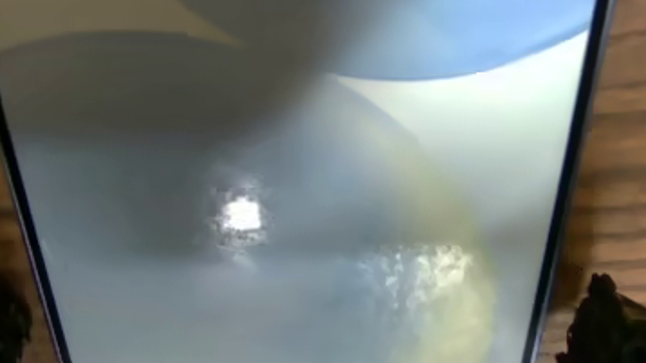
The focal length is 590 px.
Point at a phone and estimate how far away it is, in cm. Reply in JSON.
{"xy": [289, 145], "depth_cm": 7.8}
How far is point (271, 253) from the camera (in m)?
0.09
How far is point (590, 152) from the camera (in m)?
0.09
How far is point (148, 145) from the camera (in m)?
0.08
